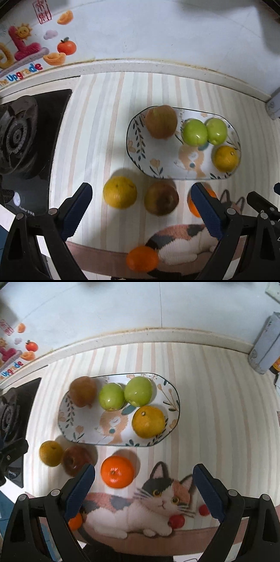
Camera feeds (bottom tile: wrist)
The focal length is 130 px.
**Need the closer of the printed cat at 161,499 and the oval floral plate at 80,433 to the camera.**
printed cat

**Estimate how far from the lens the reddish-brown apple at 83,391 is. (Unit: centimetres) A rough figure will do. Leave out the unit.**
25

**Quick one: depth of the yellow citrus at 148,421, in centimetres? A rough figure will do. Leave out the unit.**
21

**Estimate how far the point at 169,342 lies from the yellow citrus at 148,421 in the physical scene. (Unit: centimetres) A rough figure will do. Leave out the unit.**
27

**Give me the range from the camera to the orange at 117,471. (Unit: centimetres) A rough figure will do. Leave out the unit.**
21

